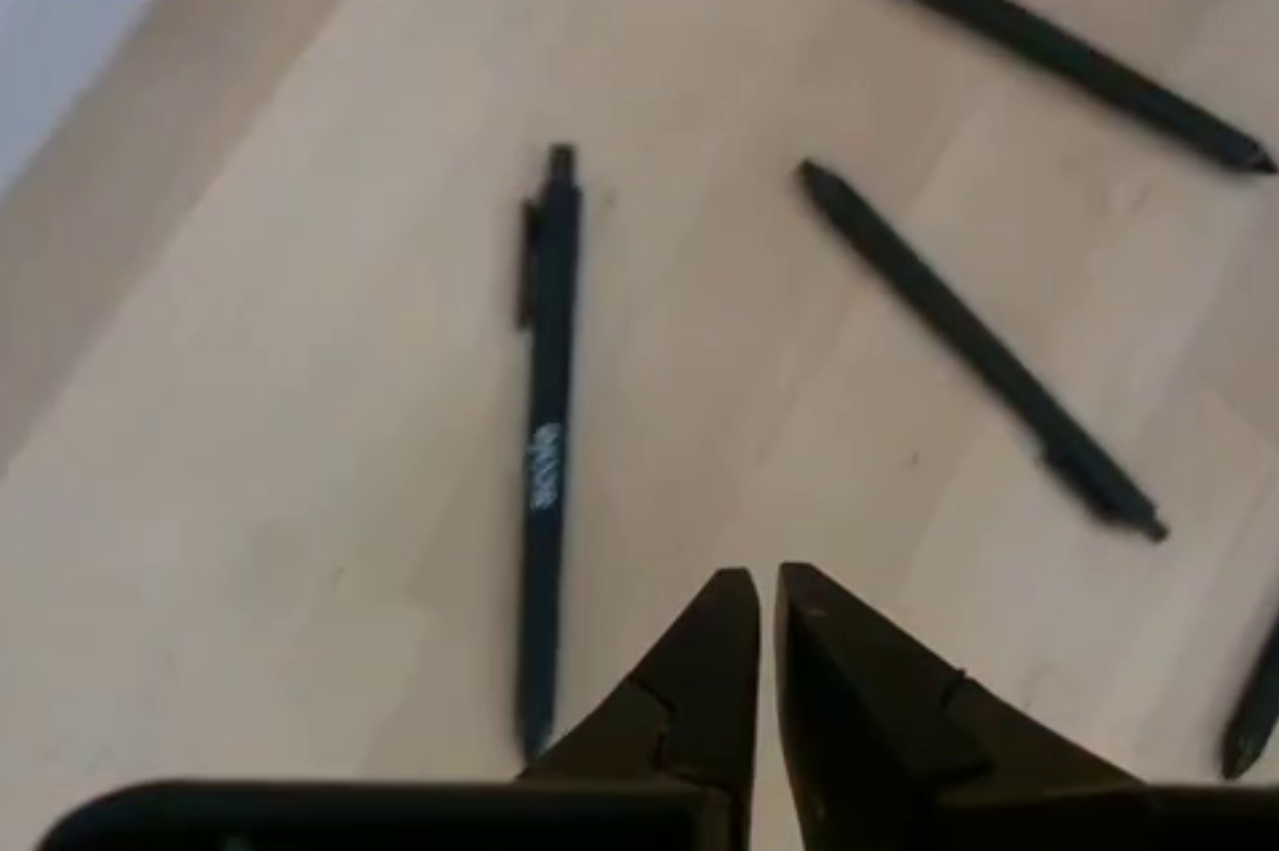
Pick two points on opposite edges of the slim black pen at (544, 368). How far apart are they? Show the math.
Actual span ≈ 14.4 cm
Edges: (525, 752), (556, 147)
Apparent span = √((556 − 525)² + (752 − 147)²) = 606 px
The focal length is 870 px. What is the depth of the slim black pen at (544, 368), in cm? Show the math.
Depth = focal length × actual span ÷ apparent span = 870 × 14.4 ÷ 606 = 20.7 cm
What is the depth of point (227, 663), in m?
0.19
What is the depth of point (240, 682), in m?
0.19
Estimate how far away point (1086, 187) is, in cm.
24.8
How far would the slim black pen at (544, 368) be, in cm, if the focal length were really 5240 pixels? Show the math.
Depth = focal length × actual span ÷ apparent span = 5240 × 14.4 ÷ 606 = 124.5 cm
